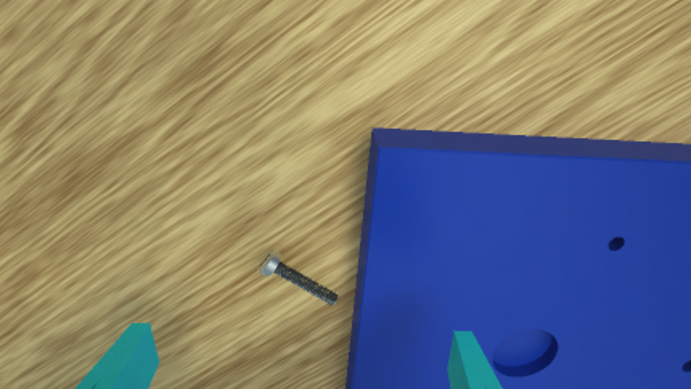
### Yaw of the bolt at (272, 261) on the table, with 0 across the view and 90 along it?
38 deg.

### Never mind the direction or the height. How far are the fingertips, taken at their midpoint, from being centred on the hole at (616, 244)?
3.4 inches.

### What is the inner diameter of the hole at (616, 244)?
0.2 inches.

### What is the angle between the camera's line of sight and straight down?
28 deg.

